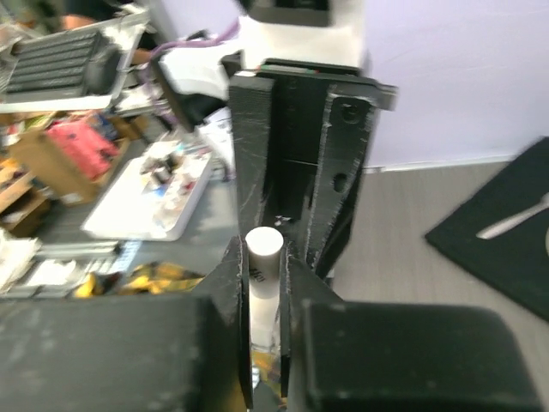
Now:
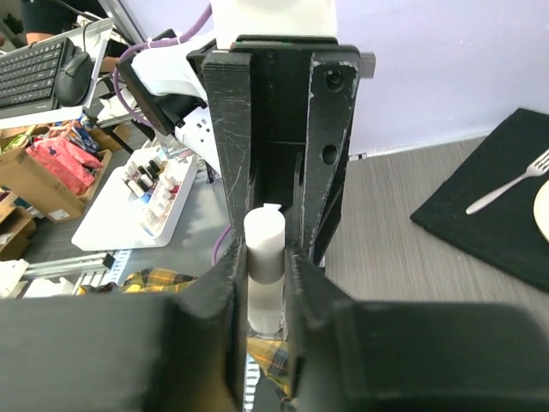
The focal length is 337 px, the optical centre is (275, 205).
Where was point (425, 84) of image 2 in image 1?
[450, 104]
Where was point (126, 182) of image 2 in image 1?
[142, 174]
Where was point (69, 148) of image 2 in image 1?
[88, 133]
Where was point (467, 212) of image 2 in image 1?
[483, 237]
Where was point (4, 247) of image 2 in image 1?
[17, 225]
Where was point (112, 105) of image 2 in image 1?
[135, 95]
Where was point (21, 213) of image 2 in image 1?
[35, 193]
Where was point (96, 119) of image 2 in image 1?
[118, 108]
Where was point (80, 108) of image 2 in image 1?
[108, 98]
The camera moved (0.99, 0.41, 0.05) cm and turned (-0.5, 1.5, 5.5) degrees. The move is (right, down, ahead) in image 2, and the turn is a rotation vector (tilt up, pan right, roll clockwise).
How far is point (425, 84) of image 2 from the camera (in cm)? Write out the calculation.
Same point in image 1: (450, 104)
Lens distortion: small
Corrected for the turn = (450, 104) rotated by (0.5, -1.5, -5.5) degrees = (429, 86)
Parallax in x = 429 - 425 = 4 px, too small to triangulate
Depth by eye: about 66.8 cm
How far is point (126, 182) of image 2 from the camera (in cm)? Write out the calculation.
Same point in image 1: (142, 174)
Lens distortion: small
Corrected for the turn = (142, 174) rotated by (0.5, -1.5, -5.5) degrees = (129, 184)
Parallax in x = 129 - 126 = 3 px, too small to triangulate
Depth by eye: about 84.7 cm
